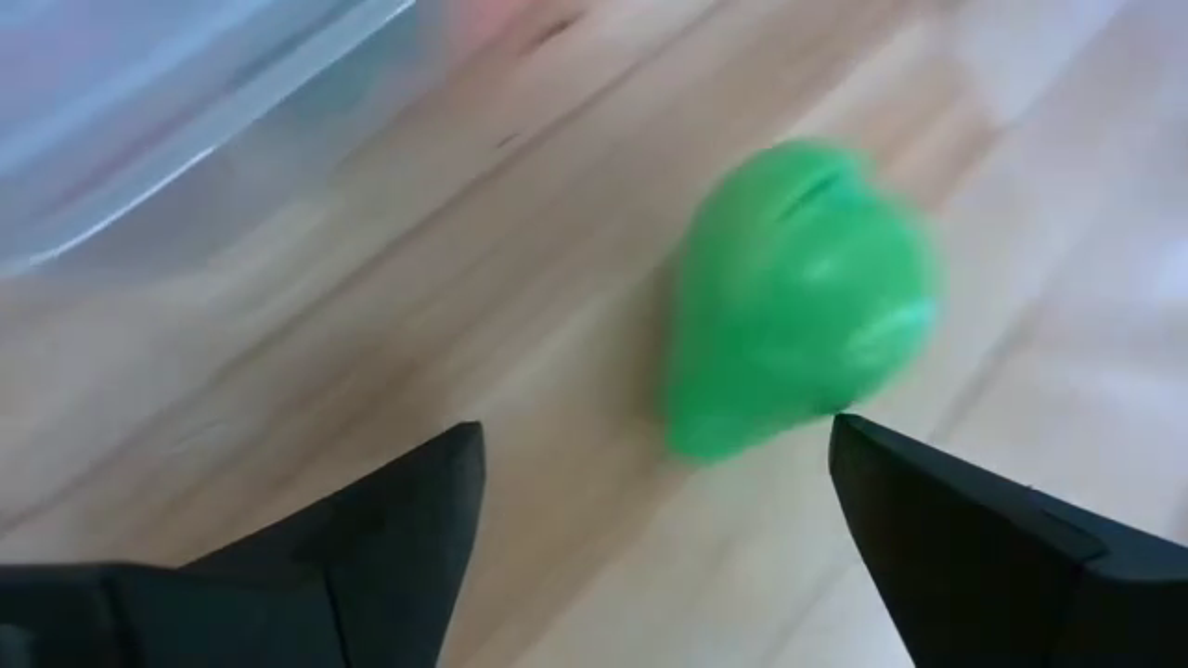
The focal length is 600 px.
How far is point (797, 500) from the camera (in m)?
0.14
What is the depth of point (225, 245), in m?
0.11
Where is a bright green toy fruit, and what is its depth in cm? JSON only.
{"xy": [806, 288], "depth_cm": 10.5}
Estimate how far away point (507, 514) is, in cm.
12.0
